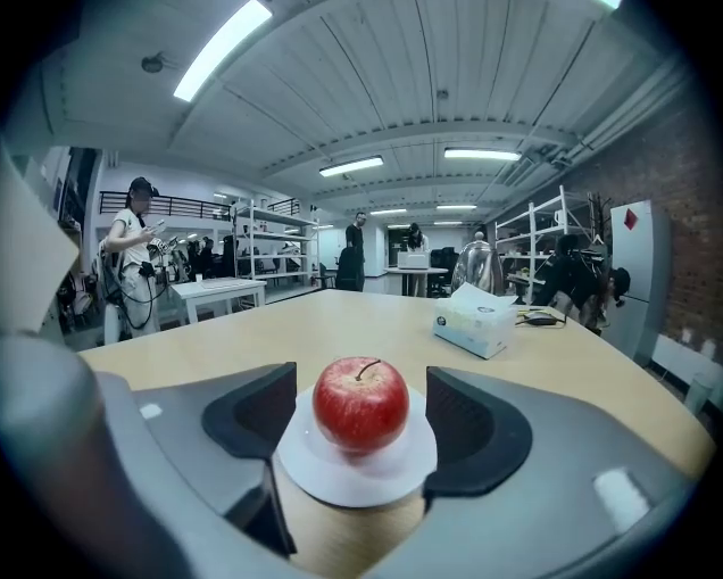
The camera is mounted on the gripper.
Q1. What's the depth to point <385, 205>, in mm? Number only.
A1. 4867

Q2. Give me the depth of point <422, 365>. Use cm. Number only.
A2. 24.6

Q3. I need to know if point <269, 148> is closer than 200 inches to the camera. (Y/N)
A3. Y.

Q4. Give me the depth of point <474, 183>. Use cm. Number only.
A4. 311.2

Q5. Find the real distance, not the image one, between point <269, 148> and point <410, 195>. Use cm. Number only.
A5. 366.4

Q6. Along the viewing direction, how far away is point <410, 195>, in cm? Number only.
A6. 433.9

